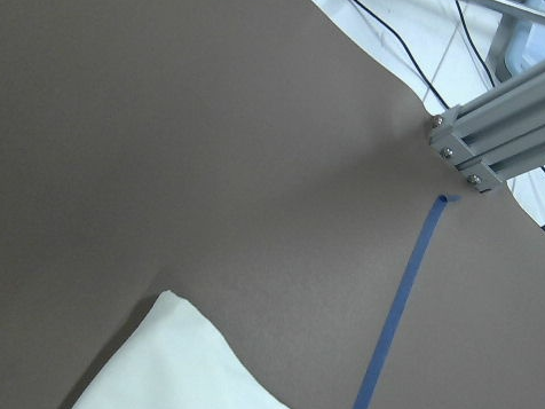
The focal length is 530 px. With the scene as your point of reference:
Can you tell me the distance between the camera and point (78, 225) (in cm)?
26.0

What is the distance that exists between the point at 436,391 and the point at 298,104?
210 mm

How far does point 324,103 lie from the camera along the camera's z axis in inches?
14.62

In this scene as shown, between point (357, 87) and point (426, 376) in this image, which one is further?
point (357, 87)

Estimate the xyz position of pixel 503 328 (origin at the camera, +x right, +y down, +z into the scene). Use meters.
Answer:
(0.175, 0.094, 0.396)

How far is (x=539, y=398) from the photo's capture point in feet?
1.29

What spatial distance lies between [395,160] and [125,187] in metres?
0.20

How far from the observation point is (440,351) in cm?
35.5

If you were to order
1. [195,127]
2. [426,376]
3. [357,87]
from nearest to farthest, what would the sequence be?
[195,127] → [426,376] → [357,87]

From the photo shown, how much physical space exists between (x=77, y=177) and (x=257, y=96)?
5.02 inches

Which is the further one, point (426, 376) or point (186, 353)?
point (426, 376)

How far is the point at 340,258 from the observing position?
1.102 ft

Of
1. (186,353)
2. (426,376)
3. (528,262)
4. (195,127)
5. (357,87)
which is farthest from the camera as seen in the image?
(528,262)

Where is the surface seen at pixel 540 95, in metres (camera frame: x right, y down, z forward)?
(0.174, -0.070, 0.344)

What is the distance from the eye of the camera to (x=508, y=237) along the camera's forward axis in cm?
43.2

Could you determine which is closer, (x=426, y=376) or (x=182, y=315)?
(x=182, y=315)

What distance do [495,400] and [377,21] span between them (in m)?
0.42

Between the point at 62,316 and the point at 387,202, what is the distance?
22.6 centimetres

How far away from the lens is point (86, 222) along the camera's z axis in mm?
262

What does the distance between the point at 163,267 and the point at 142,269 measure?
0.01 m

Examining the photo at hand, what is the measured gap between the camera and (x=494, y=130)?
1.240ft

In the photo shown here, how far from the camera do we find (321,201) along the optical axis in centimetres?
34.2

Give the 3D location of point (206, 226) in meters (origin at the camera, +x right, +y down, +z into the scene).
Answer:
(-0.036, 0.012, 0.295)
